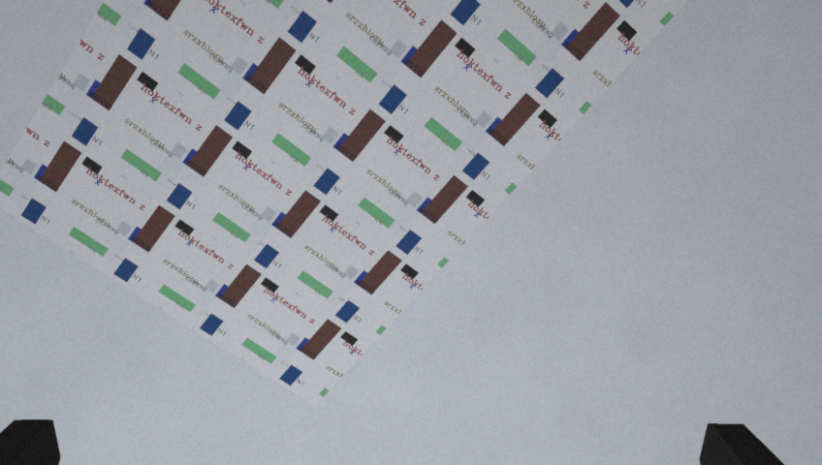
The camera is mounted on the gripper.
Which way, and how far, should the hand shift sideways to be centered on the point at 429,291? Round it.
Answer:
2 centimetres to the right
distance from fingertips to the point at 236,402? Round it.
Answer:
around 32 centimetres
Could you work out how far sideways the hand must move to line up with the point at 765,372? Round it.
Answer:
22 centimetres to the right
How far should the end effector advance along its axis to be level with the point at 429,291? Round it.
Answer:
around 25 centimetres
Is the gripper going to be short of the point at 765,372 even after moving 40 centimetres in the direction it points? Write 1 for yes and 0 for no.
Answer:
0
